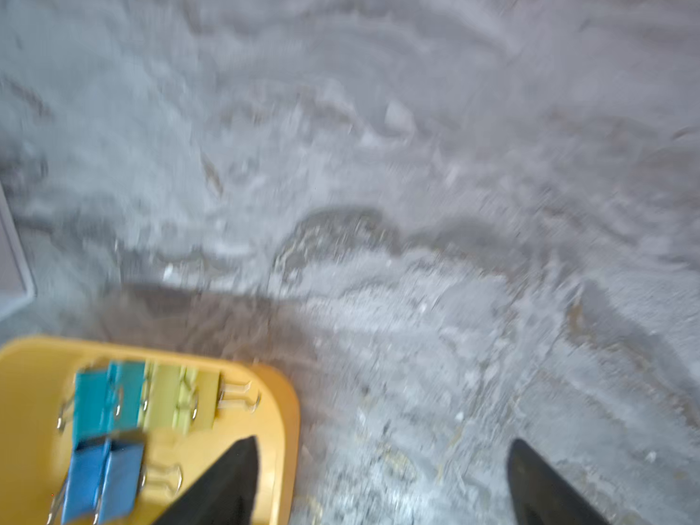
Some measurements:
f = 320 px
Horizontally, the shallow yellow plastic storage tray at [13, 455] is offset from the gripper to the left.
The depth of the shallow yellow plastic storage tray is 0.266 m.
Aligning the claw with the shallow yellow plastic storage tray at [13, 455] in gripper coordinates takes 0.311 m to the left and 0.158 m down.
